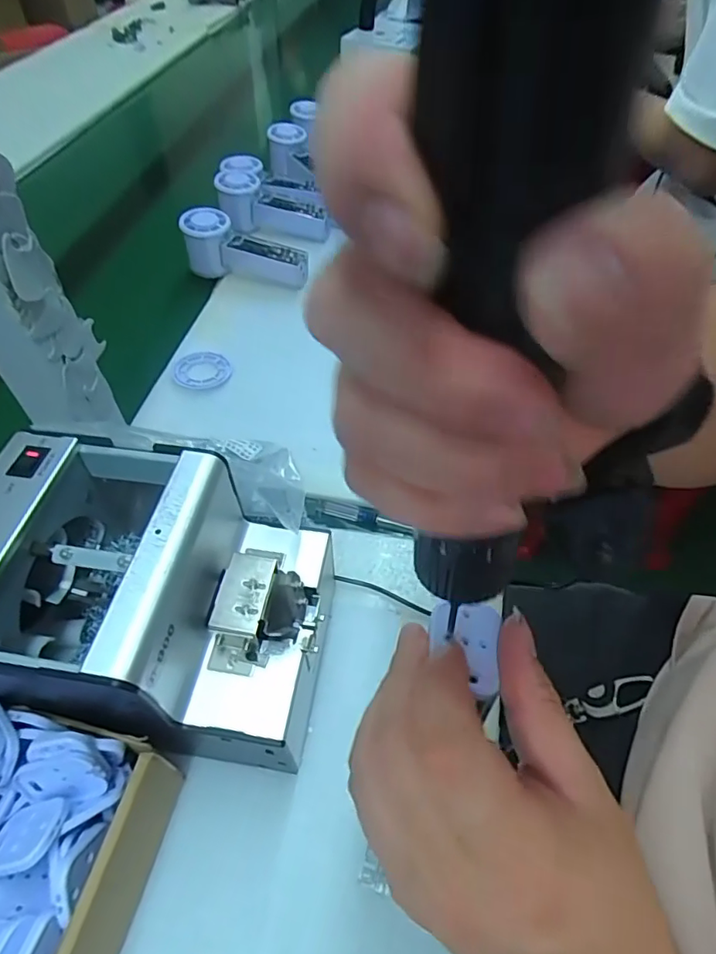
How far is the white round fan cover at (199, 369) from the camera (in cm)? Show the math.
Edge pixels: (172, 371), (232, 371)
Actual size ≈ 6.1 cm
Size in the image = 232 − 172 = 60 px
Focal length ≈ 540 px
Depth = focal length × actual size / size in the image = 540 × 6.1 / 60 = 54.9 cm
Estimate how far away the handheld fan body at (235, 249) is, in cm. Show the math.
Edge pixels: (183, 239), (307, 253)
Actual size ≈ 15.0 cm
Size in the image = √((307 − 183)² + (253 − 239)²) = 125 px
Depth = focal length × actual size / size in the image = 540 × 15.0 / 125 = 64.8 cm
